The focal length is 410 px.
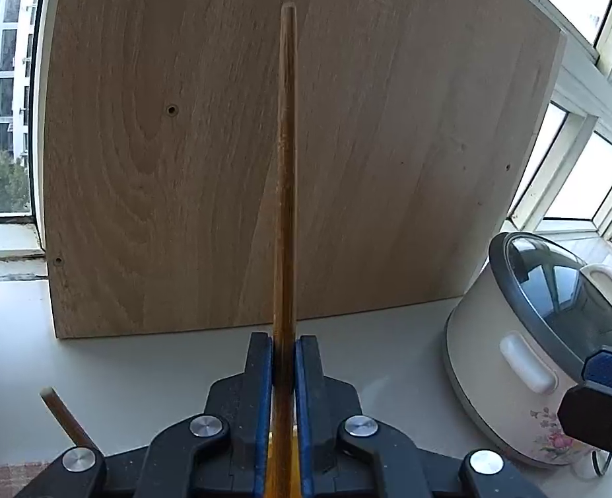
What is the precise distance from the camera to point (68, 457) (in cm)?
6.2

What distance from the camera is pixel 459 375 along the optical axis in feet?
1.291

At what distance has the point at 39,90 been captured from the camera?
0.824 ft

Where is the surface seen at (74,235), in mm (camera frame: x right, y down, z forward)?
(-173, -10, 271)

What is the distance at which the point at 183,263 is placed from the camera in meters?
0.333

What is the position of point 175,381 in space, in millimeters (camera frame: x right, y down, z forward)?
(-112, 116, 328)

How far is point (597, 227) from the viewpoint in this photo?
1251 millimetres

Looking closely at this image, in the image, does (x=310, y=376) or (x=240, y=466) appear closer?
(x=240, y=466)

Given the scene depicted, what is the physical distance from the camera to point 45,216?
25.3 cm

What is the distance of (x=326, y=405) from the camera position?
0.289ft

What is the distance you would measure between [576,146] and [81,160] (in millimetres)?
898

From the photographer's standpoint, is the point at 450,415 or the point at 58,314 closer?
the point at 58,314

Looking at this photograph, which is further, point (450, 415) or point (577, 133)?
point (577, 133)

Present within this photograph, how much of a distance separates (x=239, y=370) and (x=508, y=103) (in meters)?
0.416

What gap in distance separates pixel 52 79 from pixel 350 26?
223mm

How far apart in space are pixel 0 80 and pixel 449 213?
1.648 ft

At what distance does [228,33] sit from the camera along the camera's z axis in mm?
248

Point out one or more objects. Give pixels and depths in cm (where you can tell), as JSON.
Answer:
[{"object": "flat wood-grain board", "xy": [279, 91]}, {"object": "pale counter", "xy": [160, 375], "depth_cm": 32.7}]
